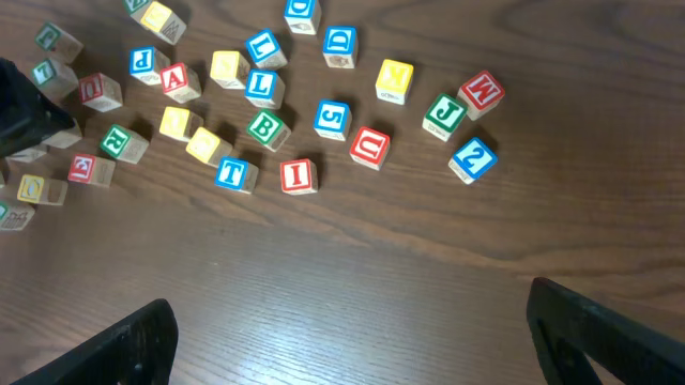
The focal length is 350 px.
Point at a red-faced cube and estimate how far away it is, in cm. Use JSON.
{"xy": [369, 149], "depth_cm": 33.0}
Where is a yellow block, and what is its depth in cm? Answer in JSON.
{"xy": [396, 74], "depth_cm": 33.5}
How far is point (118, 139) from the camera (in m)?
0.377
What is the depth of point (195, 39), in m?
0.413
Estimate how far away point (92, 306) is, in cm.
39.0
